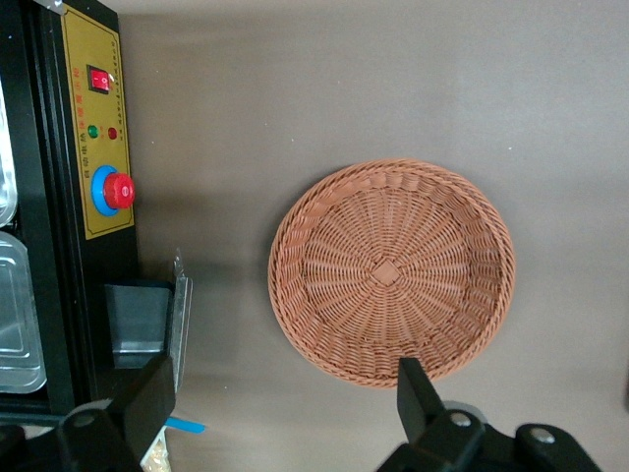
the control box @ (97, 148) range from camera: 42.0cm
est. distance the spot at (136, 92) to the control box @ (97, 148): 10.5cm
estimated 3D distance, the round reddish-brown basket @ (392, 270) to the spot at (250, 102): 27.8cm
